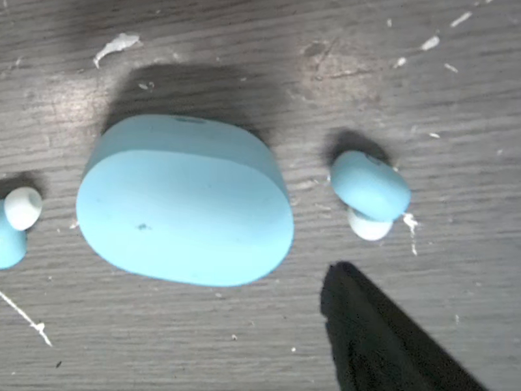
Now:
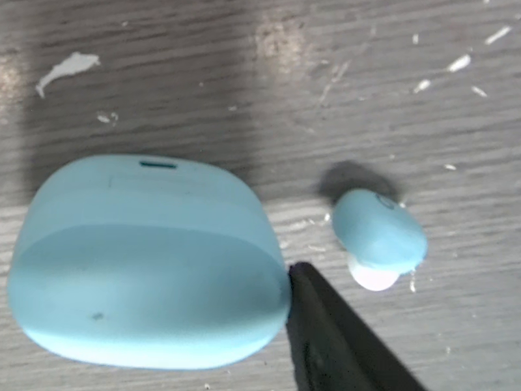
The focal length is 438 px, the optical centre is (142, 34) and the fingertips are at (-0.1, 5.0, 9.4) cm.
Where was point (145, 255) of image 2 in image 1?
[178, 179]
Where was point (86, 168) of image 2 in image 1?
[133, 122]
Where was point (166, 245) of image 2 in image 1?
[187, 172]
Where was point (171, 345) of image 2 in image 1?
[200, 257]
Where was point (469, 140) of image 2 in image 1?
[448, 111]
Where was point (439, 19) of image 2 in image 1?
[408, 6]
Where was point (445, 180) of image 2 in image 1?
[431, 148]
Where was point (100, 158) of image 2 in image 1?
[144, 116]
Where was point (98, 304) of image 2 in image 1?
[143, 216]
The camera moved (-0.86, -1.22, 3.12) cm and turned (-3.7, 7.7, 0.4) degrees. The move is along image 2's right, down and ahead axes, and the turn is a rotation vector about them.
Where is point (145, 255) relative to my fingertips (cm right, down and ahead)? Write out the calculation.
Match in image 1: (178, 179)
Lens distortion: small
Without the rotation = (178, 179) rotated by (3.7, -7.7, -0.4) degrees = (120, 148)
Disparity in y = 148 − 255 = -107 px
Pixels from centre = 148 − 34 = 114 px
Depth = (focal length × move down − pixels from centre × move ahead) ÷ disparity = (438 × (-1.22) − 114 × 3.12) ÷ (-107) = (-534.36 − 355.68) ÷ (-107) = -890.04 ÷ (-107) = 8.3 cm
Right of the camera ≈ 0.1 cm
Down from the camera ≈ 3.9 cm
Offset = (right, down, depth) − fingertips = (0.1, 3.9, 8.3) − (-0.1, 5.0, 9.4) = (0.2, -1.1, -1.1) cm
Between the fingers? maybe
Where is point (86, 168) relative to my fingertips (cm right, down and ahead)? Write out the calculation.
Match in image 1: (133, 122)
Lens distortion: small
Without the rotation = (133, 122) rotated by (3.7, -7.7, -0.4) degrees = (75, 94)
Disparity in y = 94 − 168 = -74 px
Pixels from centre = 94 − 34 = 60 px
Depth = (focal length × move down − pixels from centre × move ahead) ÷ disparity = (438 × (-1.22) − 60 × 3.12) ÷ (-74) = (-534.36 − 187.2) ÷ (-74) = -721.56 ÷ (-74) = 9.8 cm
Right of the camera ≈ -1.2 cm
Down from the camera ≈ 2.8 cm
Offset = (right, down, depth) − fingertips = (-1.2, 2.8, 9.8) − (-0.1, 5.0, 9.4) = (-1.1, -2.2, 0.4) cm
Between the fingers? no
